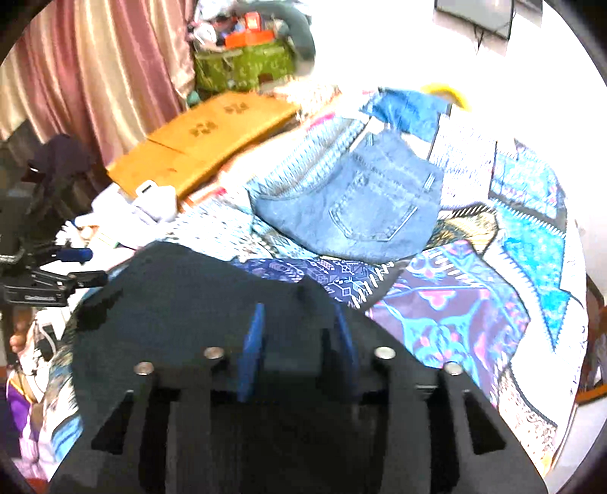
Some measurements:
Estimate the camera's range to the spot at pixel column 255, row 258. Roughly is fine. 299 mm
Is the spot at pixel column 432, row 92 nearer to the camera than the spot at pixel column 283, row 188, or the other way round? The spot at pixel column 283, row 188
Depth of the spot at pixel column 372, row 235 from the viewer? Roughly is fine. 314 mm
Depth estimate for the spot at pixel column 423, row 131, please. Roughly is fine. 433 mm
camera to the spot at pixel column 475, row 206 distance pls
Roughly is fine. 301 mm
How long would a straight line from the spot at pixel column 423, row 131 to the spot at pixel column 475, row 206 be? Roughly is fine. 243 mm
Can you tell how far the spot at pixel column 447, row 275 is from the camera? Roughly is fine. 209 mm
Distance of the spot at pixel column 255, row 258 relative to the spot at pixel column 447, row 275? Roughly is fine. 231 mm
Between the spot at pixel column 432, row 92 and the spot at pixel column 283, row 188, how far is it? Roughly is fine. 1202 mm
